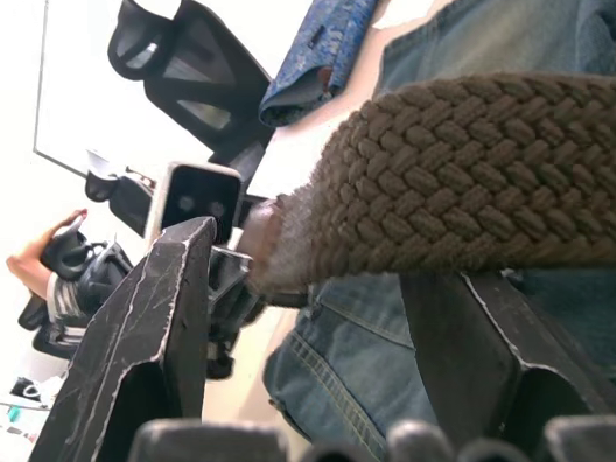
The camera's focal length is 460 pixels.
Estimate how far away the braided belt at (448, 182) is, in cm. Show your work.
Real size ≈ 3.1 cm
Edge pixels: (441, 80), (455, 269)
Size in pixels = √((455 - 441)² + (269 - 80)²) = 190 px
Depth = focal length · real size / size in pixels = 460 · 3.1 / 190 = 7.5 cm
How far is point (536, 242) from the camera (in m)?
0.069
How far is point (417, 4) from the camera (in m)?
0.498
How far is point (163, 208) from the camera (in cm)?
24.3
